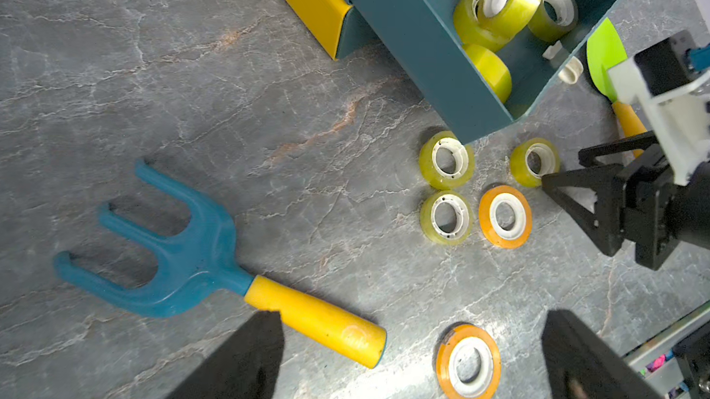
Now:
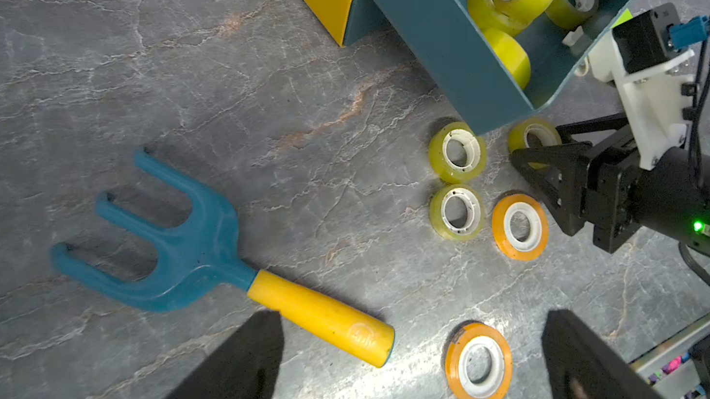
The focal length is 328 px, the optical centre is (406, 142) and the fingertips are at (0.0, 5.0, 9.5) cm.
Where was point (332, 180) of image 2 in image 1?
[326, 188]
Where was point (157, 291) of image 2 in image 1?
[157, 297]
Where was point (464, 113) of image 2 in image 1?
[450, 123]
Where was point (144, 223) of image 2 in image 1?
[145, 231]
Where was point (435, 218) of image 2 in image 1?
[426, 224]
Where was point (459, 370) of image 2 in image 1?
[449, 370]
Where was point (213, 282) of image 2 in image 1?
[212, 288]
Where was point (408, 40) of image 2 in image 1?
[397, 55]
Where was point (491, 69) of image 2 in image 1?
[473, 82]
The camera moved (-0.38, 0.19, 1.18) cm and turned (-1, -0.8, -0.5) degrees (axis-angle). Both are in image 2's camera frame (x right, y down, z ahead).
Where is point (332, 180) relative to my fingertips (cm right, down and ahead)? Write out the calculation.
In image 1: (326, 188)
Lens distortion: small
Without the rotation = (326, 188) rotated by (1, 0.8, 0.5) degrees = (331, 181)
Disparity in x = 331 - 332 = -1 px, too small to triangulate
Depth ≈ 25.7 cm
Right of the camera ≈ -5.8 cm
Down from the camera ≈ 2.8 cm
Offset = (right, down, depth) - fingertips = (-5.8, 2.8, 25.7) - (0.0, 5.0, 9.5) = (-5.8, -2.2, 16.2) cm
Would closing now pinch that exact spot? no
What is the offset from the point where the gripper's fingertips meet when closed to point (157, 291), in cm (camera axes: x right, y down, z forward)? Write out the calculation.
In image 1: (157, 297)
Lens distortion: small
Without the rotation = (157, 297) rotated by (1, 0.8, 0.5) degrees = (165, 286)
Disparity in x = 165 - 157 = 8 px, too small to triangulate
Depth ≈ 19.1 cm
Right of the camera ≈ -14.6 cm
Down from the camera ≈ 8.2 cm
Offset = (right, down, depth) - fingertips = (-14.6, 8.2, 19.1) - (0.0, 5.0, 9.5) = (-14.6, 3.2, 9.6) cm
Would closing now pinch that exact spot? no
